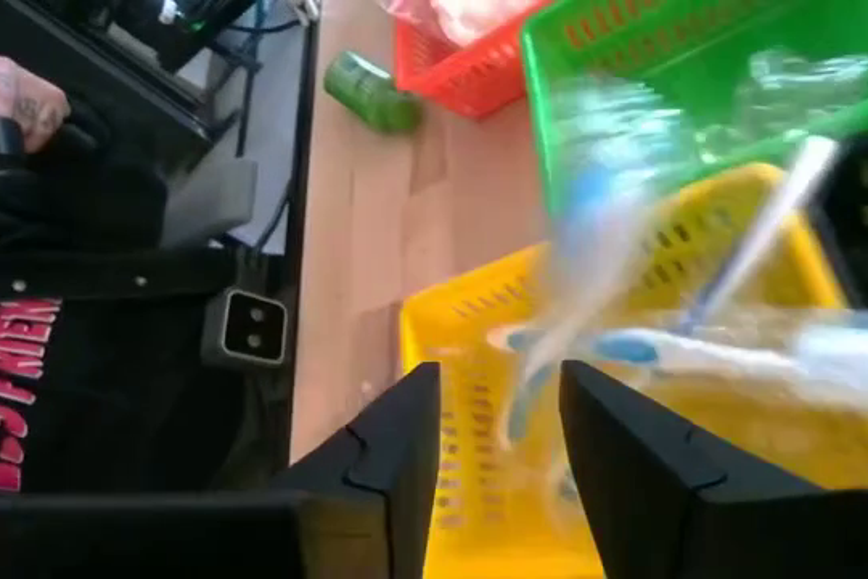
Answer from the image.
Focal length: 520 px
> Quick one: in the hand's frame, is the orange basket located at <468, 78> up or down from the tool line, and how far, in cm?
Up 6.4 centimetres
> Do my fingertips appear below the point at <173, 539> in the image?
No
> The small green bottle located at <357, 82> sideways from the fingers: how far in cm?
Left 8.3 centimetres
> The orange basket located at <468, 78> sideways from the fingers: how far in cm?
Left 0.6 centimetres
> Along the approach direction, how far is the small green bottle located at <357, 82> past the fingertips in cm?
Around 30.0 centimetres
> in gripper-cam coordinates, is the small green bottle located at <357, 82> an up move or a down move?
Up
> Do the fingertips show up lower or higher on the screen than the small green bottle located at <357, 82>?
Lower
